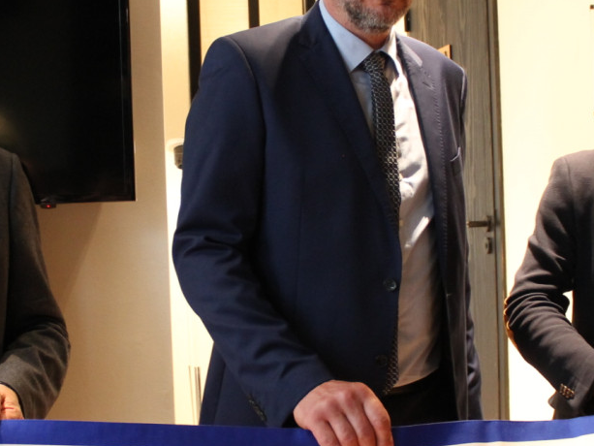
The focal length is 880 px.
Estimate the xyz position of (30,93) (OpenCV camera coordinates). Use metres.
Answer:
(-0.62, -0.30, 2.03)

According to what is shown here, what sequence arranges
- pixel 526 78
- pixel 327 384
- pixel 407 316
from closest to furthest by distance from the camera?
pixel 327 384 → pixel 407 316 → pixel 526 78

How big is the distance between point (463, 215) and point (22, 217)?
0.85m

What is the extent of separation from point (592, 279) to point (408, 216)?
21.0 inches

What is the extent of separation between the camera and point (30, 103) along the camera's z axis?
2034 mm

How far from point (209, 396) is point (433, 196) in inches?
21.3

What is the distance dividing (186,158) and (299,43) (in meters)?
0.30

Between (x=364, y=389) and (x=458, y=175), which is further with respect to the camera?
(x=458, y=175)

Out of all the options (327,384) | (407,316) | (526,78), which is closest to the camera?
(327,384)

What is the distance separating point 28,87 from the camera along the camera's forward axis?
2.03 metres

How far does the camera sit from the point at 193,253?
4.67 ft

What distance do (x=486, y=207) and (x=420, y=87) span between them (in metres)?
2.66

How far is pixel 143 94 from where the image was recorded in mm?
2241

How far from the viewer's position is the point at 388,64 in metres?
1.64

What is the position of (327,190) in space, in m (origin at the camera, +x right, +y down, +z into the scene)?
(0.05, -0.05, 1.48)

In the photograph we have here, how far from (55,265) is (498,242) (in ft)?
8.13

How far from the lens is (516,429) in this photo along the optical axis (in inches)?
62.3

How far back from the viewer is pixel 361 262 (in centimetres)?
148

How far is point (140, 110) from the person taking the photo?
223 centimetres

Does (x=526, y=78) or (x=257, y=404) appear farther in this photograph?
(x=526, y=78)

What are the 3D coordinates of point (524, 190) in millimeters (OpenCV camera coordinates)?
(988, -140, 3893)

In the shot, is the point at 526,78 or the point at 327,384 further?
the point at 526,78

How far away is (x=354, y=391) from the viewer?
4.25ft
